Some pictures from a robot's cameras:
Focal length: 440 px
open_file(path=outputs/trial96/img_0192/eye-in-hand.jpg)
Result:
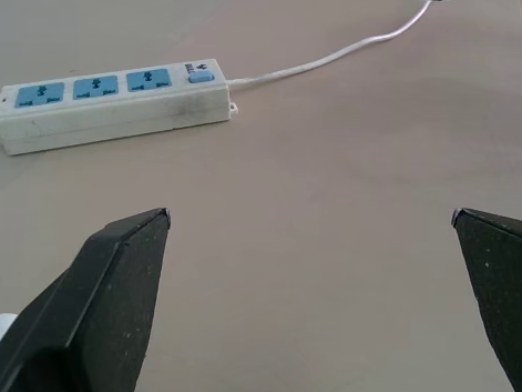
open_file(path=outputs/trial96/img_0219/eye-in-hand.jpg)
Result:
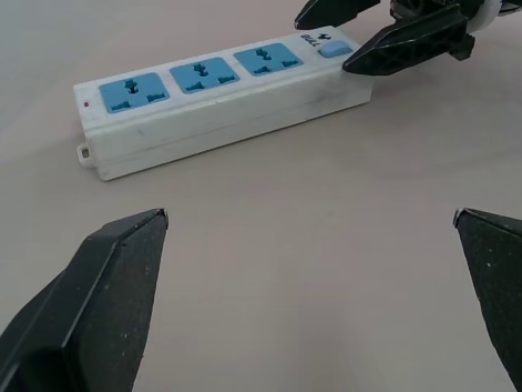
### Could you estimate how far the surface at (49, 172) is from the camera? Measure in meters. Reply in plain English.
Maybe 0.255 m.

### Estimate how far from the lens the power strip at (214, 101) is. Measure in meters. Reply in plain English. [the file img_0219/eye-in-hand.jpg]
Around 0.241 m.

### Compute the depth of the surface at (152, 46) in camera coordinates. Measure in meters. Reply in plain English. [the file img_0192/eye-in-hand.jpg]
It's about 0.482 m away.

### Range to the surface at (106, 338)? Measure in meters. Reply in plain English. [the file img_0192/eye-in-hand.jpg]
Maybe 0.067 m.

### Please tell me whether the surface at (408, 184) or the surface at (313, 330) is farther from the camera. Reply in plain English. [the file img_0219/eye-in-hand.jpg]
The surface at (408, 184) is farther.

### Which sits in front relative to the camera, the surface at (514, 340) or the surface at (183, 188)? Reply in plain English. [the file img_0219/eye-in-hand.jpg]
The surface at (514, 340).

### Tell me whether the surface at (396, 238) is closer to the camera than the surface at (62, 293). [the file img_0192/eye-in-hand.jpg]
no

